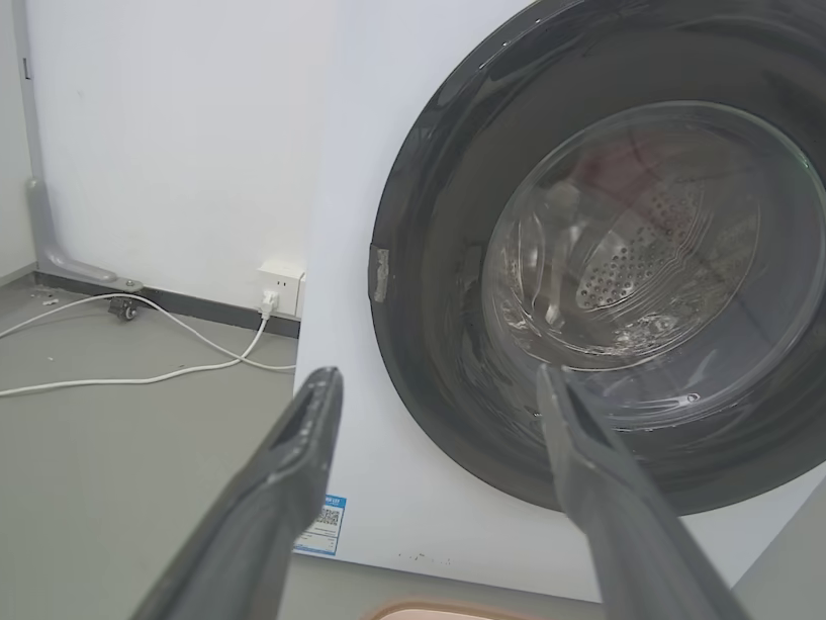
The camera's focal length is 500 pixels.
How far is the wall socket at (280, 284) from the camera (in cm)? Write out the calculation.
Real size ≈ 11.9 cm
Opposite edges: (280, 263), (280, 315)
Size in pixels = 315 − 263 = 52 px
Distance = focal length × real size / size in pixels = 500 × 11.9 / 52 = 114.4 cm
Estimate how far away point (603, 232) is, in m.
0.461
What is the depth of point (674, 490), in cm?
51.1
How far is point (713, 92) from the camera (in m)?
0.366
